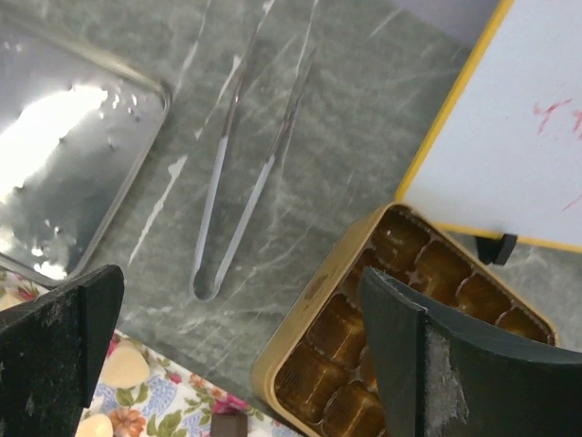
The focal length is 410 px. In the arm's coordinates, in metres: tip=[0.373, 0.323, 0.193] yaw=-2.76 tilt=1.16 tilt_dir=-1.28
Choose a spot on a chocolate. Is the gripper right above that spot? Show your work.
Chocolate: at (229, 422)
Going straight down, the gripper lands at: (201, 312)
Error right in the image ≈ 0.021 m
Error up in the image ≈ -0.076 m
Image right, in the arm's axes = (cos(yaw), sin(yaw)) = (cos(-2.76), sin(-2.76)) = (-0.928, -0.372)
Image up, in the arm's axes = (-sin(yaw), cos(yaw)) = (0.372, -0.928)
Move = error right × image right + error up × image up = 0.021 × (-0.928, -0.372) + (-0.076) × (0.372, -0.928) = (-0.048, 0.063) m
New position = tip + move = (0.373, 0.323) + (-0.048, 0.063) = (0.325, 0.386) m
Distance to move = √((-0.048)² + 0.063²) = 0.079 m
Lined up (within 0.02 m)? 0.079 ≥ 0.02, so no
